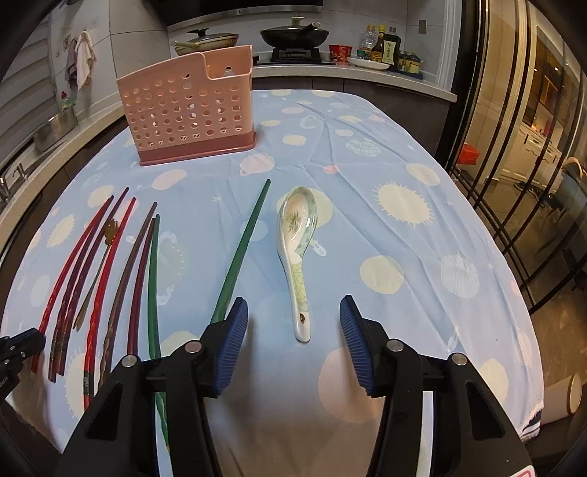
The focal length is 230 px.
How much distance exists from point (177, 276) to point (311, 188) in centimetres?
15.0

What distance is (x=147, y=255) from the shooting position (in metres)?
0.168

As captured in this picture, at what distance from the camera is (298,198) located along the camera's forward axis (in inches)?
7.30

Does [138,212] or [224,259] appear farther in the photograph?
[138,212]

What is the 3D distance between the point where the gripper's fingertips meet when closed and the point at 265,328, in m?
0.025

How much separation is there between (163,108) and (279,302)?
0.271 metres

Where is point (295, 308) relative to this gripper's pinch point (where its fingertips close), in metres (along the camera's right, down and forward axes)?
(-0.001, 0.003, 0.013)

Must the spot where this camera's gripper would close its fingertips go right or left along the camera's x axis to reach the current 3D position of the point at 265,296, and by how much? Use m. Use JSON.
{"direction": "left", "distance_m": 0.021}

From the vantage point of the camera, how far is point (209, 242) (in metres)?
0.178

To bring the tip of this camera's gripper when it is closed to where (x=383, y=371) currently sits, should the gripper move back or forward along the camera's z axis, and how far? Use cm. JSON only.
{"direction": "back", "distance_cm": 6.2}

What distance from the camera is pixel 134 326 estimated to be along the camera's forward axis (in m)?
0.126

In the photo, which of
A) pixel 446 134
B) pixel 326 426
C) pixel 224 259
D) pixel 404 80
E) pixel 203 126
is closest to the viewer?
pixel 326 426

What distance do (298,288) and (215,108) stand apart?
235 millimetres

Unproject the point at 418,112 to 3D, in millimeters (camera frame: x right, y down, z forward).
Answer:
(531, -576, 748)

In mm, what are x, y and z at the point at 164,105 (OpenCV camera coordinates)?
(-163, -177, 210)

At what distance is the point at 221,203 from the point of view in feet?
0.685

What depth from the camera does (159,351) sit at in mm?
118

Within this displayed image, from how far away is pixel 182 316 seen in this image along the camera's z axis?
13.6 centimetres

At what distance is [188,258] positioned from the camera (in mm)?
167

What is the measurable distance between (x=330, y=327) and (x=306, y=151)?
0.222 metres

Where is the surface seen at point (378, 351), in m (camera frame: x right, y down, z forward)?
(0.032, 0.040, 0.076)

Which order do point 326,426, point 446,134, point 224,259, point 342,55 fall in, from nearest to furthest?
point 326,426 → point 224,259 → point 446,134 → point 342,55

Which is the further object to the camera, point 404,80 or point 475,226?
point 404,80

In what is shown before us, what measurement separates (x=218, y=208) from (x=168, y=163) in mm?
149

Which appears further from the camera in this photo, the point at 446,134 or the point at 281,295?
the point at 446,134

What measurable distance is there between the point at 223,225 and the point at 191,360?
0.139 m

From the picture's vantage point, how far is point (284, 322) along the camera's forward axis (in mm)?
138
